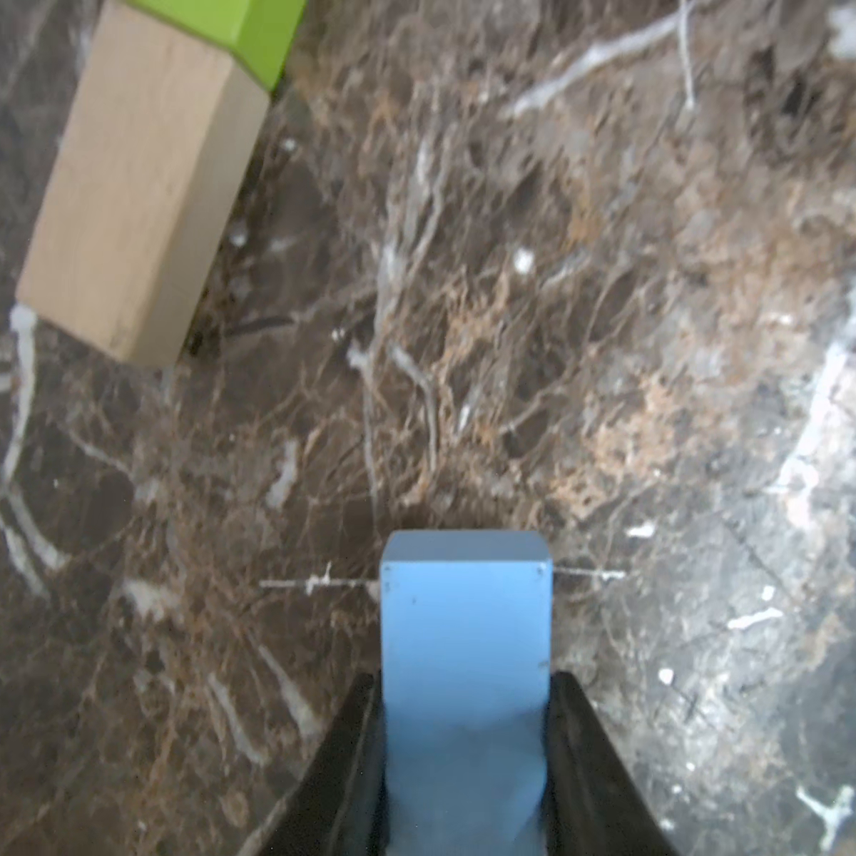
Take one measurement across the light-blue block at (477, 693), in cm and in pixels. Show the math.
Actual span ≈ 2.9 cm
Opposite edges: (383, 693), (548, 693)
Apparent span = 548 − 383 = 165 px
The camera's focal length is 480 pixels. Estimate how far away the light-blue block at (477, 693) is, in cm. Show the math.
Depth = focal length × actual span / apparent span = 480 × 2.9 / 165 = 8.4 cm
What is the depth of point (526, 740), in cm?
8.3
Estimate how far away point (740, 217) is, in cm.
9.1
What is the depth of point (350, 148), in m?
0.10
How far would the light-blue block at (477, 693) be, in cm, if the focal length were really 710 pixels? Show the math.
Depth = focal length × actual span / apparent span = 710 × 2.9 / 165 = 12.5 cm
